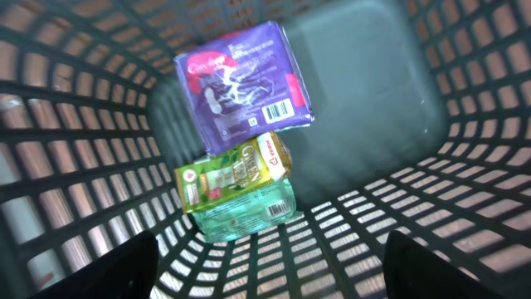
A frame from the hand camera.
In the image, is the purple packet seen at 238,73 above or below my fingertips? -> above
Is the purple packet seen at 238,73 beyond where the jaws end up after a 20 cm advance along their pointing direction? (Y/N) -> Y
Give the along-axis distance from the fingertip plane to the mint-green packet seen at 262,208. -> 0.193 m
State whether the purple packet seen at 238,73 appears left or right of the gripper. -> left
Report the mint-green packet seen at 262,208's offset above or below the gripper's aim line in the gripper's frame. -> down by 0.136 m
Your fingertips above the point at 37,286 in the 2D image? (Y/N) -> Y
